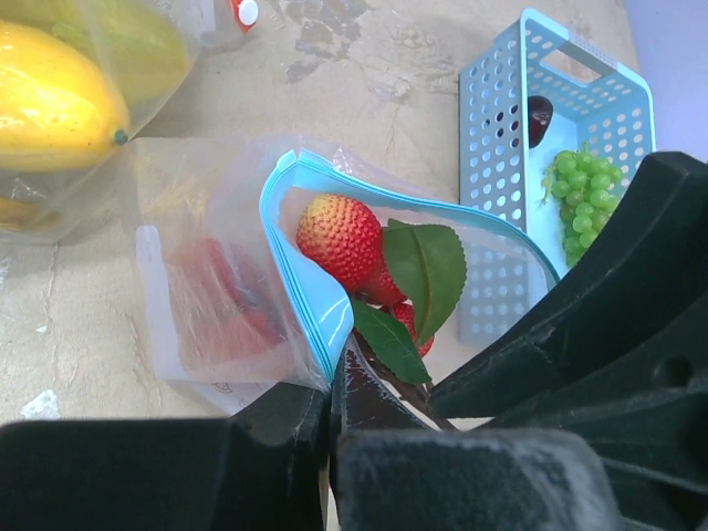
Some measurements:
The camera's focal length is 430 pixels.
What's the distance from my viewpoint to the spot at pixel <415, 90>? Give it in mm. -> around 392 mm
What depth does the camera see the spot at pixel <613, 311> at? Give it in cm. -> around 13.9 cm
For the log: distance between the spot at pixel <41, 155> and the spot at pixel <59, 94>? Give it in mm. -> around 25 mm
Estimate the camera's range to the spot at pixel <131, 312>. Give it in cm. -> around 25.4 cm
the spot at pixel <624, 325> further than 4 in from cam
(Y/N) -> Y
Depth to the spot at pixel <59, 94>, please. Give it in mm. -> around 162 mm
